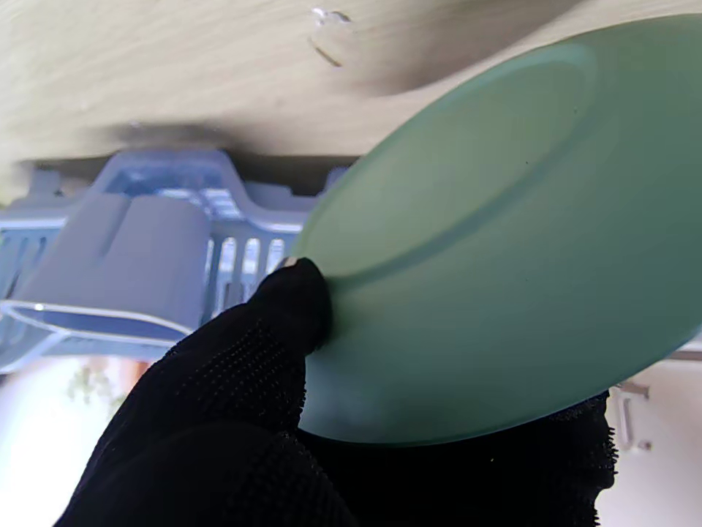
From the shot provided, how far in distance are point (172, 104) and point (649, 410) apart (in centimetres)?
60.6

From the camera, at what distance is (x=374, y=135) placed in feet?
0.981

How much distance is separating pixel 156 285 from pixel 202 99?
127 mm

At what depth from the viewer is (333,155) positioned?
13.11 inches

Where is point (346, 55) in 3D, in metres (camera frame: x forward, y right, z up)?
(0.219, -0.003, 0.112)

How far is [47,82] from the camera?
9.82 inches

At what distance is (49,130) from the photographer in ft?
1.018

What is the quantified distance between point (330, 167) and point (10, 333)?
0.312 m

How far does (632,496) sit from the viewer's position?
18.78 inches

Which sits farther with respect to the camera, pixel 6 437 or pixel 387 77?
pixel 6 437

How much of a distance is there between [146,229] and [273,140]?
117mm

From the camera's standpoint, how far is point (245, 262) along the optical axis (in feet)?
1.067

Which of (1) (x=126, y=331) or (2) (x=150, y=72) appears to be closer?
(2) (x=150, y=72)

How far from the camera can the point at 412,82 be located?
0.240 meters

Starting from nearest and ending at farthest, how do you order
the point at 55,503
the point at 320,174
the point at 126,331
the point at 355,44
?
the point at 355,44, the point at 126,331, the point at 320,174, the point at 55,503

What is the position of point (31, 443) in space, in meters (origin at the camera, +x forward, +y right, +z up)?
(0.877, -0.749, -0.421)

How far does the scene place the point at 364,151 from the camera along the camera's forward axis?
1.067 feet

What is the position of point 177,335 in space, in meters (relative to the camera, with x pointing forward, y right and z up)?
(0.294, -0.132, -0.055)

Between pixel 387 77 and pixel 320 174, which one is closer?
pixel 387 77

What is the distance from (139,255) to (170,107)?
4.14 inches

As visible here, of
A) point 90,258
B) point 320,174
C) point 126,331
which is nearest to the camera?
point 90,258

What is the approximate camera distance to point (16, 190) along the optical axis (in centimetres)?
45.9

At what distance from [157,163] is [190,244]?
9.4 centimetres
